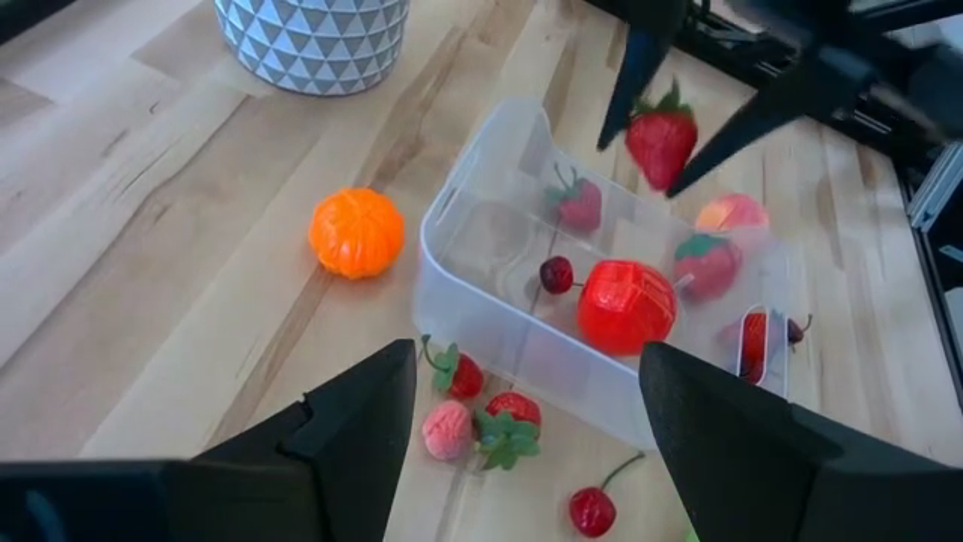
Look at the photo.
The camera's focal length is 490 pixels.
[request] In a horizontally mirrored copy of this shot, the orange ball sits on which side of the cherry seen at <558, 274>, left or right?
(A) right
(B) left
[reply] (A) right
[request] Would a gripper entering from the right border of the photo reach the red toy strawberry seen at <664, 143> sooner than one entering from the left border?
(A) yes
(B) no
[reply] (A) yes
[request] Taking max over x of the image's centre point and the red toy strawberry seen at <664, 143>, which would be picked, the centre or the object?
(A) the object
(B) the centre
[reply] (A) the object
[request] Would a gripper moving from the cherry seen at <558, 274> to the orange ball need to go rightward in the frame?
(A) yes
(B) no
[reply] (B) no
[request] If the picture were flipped upside down, would the red toy strawberry seen at <664, 143> be above the cherry seen at <558, 274>?
(A) no
(B) yes
[reply] (A) no
[request] With y measured upward from the image's bottom edge, which of the red toy strawberry seen at <664, 143> or the cherry seen at <558, 274> comes first when sorting by y ascending?
(A) the red toy strawberry
(B) the cherry
[reply] (B) the cherry
